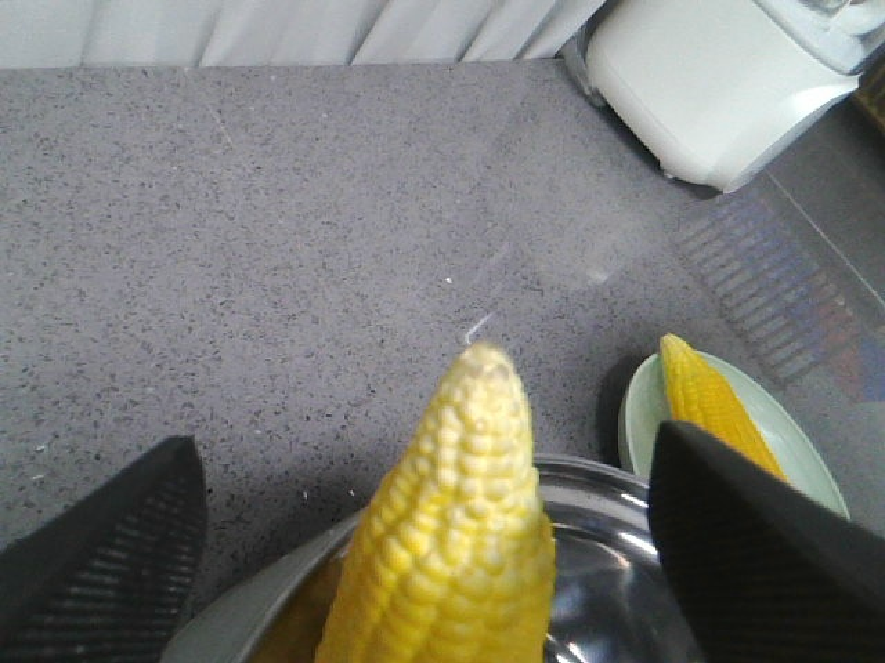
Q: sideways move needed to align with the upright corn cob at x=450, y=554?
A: Right by 0.002 metres.
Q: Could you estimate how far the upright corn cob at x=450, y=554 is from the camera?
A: 0.082 metres.
